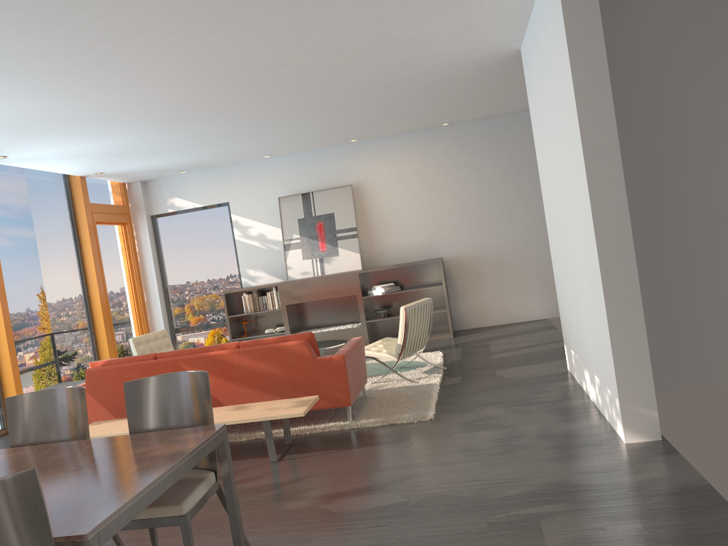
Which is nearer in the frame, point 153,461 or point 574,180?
point 153,461

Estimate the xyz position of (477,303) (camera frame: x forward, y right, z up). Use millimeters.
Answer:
(9742, 1752, -563)

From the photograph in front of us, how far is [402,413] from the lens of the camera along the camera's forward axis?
212 inches

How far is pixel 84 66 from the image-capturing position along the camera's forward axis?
4746 millimetres

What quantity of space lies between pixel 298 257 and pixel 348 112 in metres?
2.86

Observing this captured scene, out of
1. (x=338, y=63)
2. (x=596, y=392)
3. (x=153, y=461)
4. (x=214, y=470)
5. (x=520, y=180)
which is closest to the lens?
(x=153, y=461)

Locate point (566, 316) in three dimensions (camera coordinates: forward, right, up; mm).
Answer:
(5750, 1845, -449)

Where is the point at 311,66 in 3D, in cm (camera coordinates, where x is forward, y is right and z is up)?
(562, -47, 179)

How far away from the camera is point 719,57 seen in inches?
186

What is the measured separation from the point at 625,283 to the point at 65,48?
13.3 feet

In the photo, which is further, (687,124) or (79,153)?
(79,153)

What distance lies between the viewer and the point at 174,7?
13.0 ft

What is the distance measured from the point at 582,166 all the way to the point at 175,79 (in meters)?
3.44

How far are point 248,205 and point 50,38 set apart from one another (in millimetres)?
6123

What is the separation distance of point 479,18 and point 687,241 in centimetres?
238

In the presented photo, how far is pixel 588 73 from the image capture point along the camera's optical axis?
3.90m

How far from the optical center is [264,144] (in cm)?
890

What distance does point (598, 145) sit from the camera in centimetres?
391

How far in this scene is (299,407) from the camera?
188 inches

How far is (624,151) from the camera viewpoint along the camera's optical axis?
487cm

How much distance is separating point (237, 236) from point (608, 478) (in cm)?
779

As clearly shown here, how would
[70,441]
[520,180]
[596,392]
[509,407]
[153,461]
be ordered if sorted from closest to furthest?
[153,461], [70,441], [596,392], [509,407], [520,180]

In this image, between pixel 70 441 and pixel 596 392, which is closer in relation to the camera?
pixel 70 441
